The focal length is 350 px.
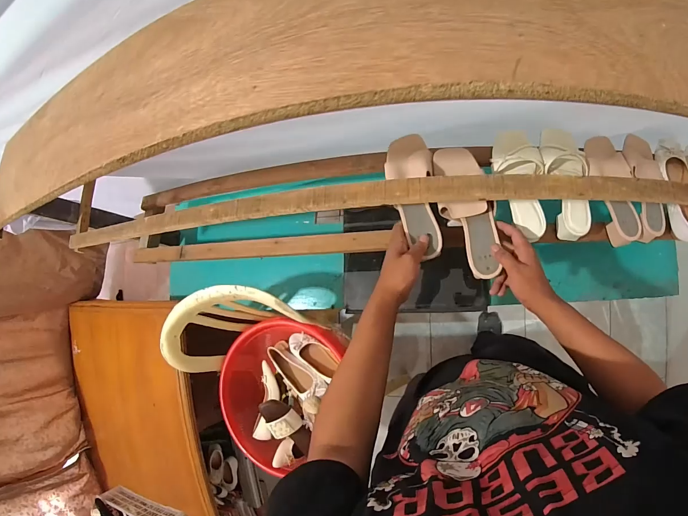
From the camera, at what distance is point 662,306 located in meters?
1.042

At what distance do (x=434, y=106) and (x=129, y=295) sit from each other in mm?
2169

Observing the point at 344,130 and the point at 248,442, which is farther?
the point at 248,442

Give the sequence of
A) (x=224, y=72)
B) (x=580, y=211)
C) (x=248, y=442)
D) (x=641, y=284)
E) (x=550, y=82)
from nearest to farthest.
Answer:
1. (x=550, y=82)
2. (x=224, y=72)
3. (x=580, y=211)
4. (x=641, y=284)
5. (x=248, y=442)

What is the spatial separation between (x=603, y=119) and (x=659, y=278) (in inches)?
17.39

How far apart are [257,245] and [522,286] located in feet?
1.802

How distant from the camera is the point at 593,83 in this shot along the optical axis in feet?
0.534

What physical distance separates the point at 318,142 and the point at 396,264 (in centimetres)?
40.8

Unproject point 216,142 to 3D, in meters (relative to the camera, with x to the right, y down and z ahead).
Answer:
(-0.354, -0.305, 0.868)

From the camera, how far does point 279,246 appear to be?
74.9 centimetres

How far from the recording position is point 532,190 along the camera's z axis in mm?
385

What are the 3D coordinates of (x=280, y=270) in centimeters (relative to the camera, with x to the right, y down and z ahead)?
(-16.9, 3.2, 92.9)

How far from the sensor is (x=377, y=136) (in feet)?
2.530

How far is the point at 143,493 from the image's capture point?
920 mm

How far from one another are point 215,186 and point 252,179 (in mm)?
116

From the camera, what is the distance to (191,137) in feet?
0.842

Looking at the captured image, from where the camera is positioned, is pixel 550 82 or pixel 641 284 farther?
pixel 641 284

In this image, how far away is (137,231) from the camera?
580 mm

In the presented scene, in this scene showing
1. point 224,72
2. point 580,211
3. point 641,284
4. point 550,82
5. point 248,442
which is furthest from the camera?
point 248,442

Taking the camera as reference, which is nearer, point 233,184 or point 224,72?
point 224,72

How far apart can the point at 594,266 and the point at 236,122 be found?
2.714 ft

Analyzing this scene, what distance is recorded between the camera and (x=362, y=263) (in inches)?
36.62

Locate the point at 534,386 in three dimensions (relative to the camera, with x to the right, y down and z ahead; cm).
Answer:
(19.5, 13.6, 31.1)
